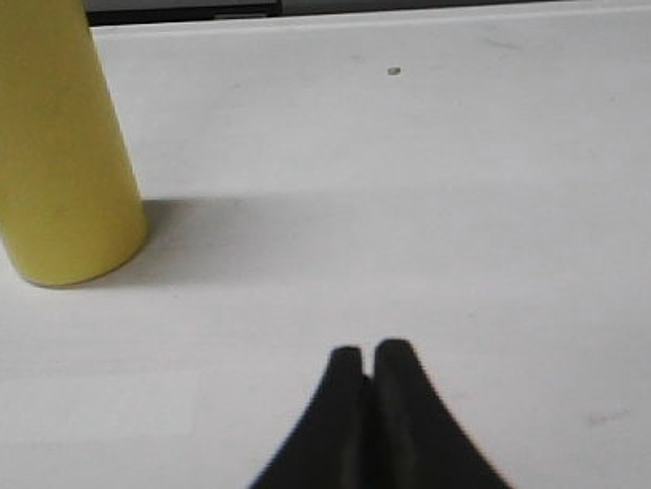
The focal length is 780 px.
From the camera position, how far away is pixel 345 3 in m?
0.566

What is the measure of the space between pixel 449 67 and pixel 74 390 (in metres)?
0.296

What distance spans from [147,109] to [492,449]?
0.305 m

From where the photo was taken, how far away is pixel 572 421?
0.918 ft

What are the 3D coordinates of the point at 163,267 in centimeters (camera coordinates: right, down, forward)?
(-7.4, 1.0, 36.6)

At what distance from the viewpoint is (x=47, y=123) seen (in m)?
0.310

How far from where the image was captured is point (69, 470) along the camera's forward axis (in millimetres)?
289

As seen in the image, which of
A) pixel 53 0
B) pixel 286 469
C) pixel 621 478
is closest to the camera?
pixel 286 469

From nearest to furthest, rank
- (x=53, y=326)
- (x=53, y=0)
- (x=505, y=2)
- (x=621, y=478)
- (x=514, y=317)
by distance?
1. (x=621, y=478)
2. (x=53, y=0)
3. (x=514, y=317)
4. (x=53, y=326)
5. (x=505, y=2)

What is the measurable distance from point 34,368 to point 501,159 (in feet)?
0.793

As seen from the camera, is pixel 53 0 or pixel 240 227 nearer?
pixel 53 0

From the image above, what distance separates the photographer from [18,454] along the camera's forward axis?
0.974 ft

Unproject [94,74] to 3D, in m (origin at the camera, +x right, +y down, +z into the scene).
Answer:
(-0.093, -0.069, 0.319)

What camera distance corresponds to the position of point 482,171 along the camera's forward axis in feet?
1.311

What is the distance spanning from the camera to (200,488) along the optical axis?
278 millimetres

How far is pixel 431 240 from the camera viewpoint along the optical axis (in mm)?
363

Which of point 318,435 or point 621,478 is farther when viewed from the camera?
point 621,478

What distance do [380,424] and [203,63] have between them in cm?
46.2

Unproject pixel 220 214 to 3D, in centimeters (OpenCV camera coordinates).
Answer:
(-5.2, -1.5, 39.4)

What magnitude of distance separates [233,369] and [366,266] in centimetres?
7.7

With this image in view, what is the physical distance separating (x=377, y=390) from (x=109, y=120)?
10.49 inches

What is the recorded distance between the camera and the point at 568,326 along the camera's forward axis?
1.029 ft
